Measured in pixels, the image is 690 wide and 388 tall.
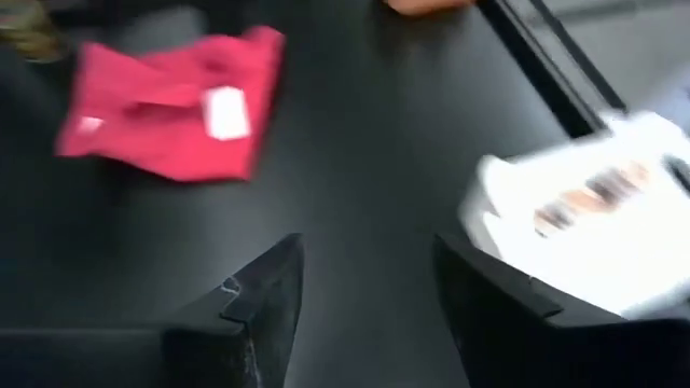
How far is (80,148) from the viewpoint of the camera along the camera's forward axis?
33.3 cm

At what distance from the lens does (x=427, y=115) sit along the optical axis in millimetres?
412

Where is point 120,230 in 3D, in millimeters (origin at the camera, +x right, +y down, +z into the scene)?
(-217, 37, 340)

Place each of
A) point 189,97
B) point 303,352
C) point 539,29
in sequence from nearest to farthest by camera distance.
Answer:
point 303,352 < point 189,97 < point 539,29

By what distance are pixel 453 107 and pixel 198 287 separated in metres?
0.34

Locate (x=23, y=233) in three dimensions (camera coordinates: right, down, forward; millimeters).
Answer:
(-309, 40, 336)

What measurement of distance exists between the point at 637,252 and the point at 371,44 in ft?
1.20

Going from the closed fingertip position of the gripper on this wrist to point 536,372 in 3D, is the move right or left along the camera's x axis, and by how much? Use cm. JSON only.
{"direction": "right", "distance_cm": 2.3}

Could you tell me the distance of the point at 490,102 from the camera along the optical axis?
42.3 centimetres

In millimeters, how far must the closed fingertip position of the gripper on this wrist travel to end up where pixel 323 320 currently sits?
224

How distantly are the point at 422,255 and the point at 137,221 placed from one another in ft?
0.92

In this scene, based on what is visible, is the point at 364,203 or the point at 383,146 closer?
the point at 364,203

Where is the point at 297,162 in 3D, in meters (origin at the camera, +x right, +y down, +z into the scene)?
(-0.049, -0.032, 0.379)

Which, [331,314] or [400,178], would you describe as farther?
[400,178]

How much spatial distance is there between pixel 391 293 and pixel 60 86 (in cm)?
45.2

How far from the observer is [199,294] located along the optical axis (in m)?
0.32

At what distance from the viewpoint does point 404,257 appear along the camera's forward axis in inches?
13.29

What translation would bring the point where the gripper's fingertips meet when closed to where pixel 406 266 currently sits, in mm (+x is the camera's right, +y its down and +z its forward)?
(51, 53, 225)

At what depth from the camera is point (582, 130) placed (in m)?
0.40

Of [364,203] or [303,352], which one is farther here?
[364,203]

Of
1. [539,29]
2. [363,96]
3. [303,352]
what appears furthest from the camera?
[539,29]

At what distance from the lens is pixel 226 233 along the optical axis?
0.34 meters

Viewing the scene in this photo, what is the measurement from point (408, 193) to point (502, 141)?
133 millimetres

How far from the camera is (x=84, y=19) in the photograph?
1.516ft

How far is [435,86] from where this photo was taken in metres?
0.43

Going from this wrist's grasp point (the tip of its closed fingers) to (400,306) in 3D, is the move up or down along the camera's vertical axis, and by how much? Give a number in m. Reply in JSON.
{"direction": "down", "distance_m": 0.085}

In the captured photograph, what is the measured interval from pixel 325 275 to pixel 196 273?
0.390 ft
